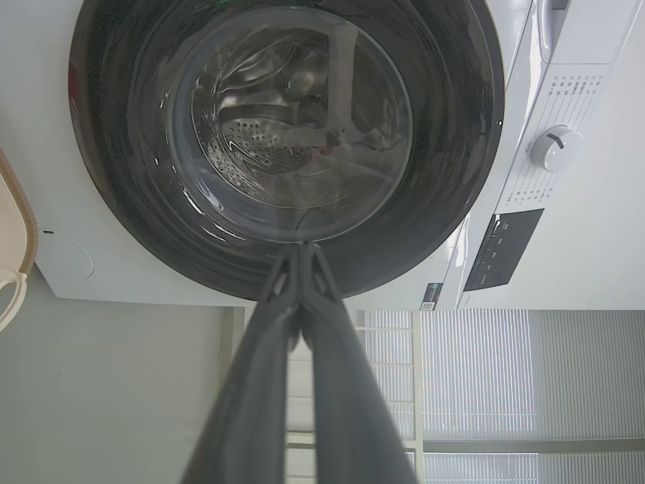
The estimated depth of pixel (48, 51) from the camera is 33.7 cm.
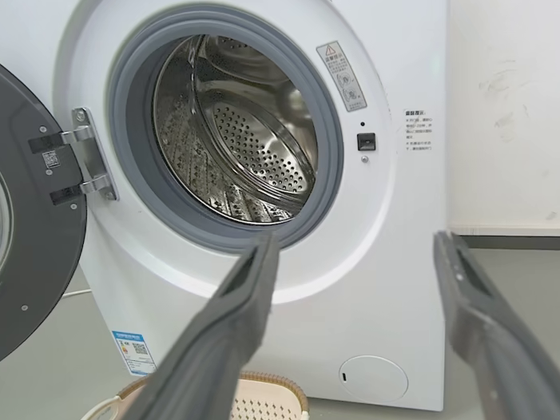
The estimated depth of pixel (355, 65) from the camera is 44.1 cm.
